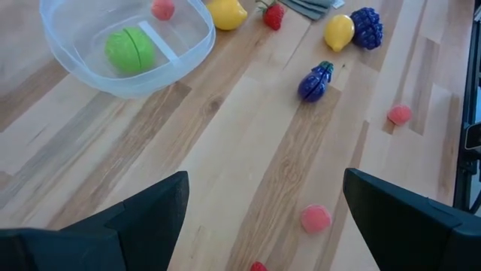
Identify the one nearer the gripper fingertips: the yellow toy lemon at pixel (340, 26) or the purple toy eggplant at pixel (313, 85).
the purple toy eggplant

How far sideways, vertically and forward or back is the green toy fruit at pixel (129, 46) from the tool tip?
136 mm left, then 59 mm up, then 189 mm forward

How far does the small pink toy at pixel (316, 220) sit to either side of the jaws?
67 mm right

How far should I advance the hand so its fingertips are level with the small pink toy at pixel (316, 220)?
115 mm

In the wrist image, what vertical offset does the small pink toy at pixel (316, 220) have from the end effector's pointing axis?
114 mm down

